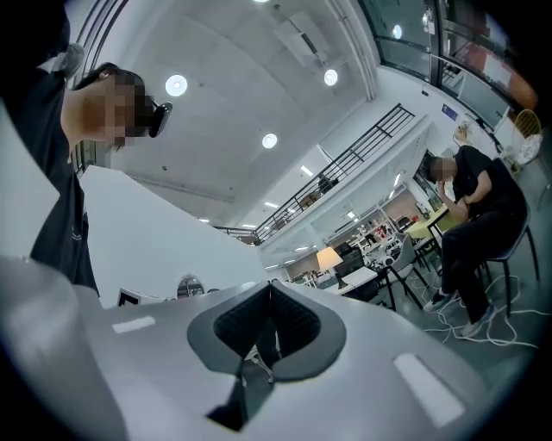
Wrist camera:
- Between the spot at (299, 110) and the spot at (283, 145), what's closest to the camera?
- The spot at (299, 110).
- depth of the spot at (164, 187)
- About 4.57 meters.
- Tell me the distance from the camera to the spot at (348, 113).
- About 3.76 meters.
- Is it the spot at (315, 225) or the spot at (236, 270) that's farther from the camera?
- The spot at (315, 225).
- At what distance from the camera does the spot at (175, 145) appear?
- About 3.63 meters.
